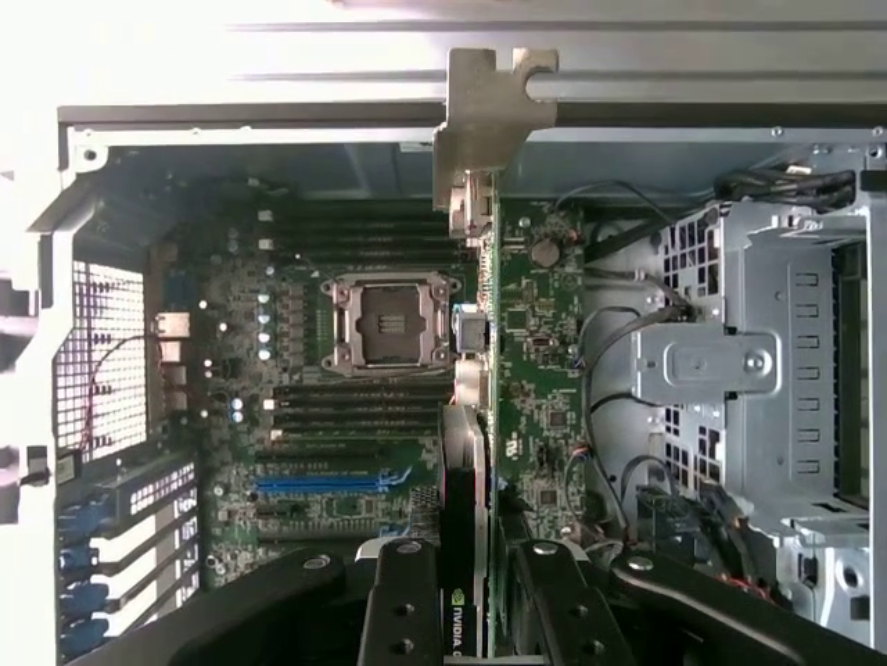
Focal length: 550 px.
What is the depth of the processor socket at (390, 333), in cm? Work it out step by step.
Physical size ≈ 7.3 cm
Edge pixels: (390, 274), (390, 373)
Size in pixels = 373 − 274 = 99 px
Distance from the camera = focal length × physical size ÷ size in pixels = 550 × 7.3 ÷ 99 = 40.6 cm
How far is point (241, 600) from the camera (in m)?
0.086
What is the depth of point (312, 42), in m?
0.420
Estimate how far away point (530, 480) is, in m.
0.406
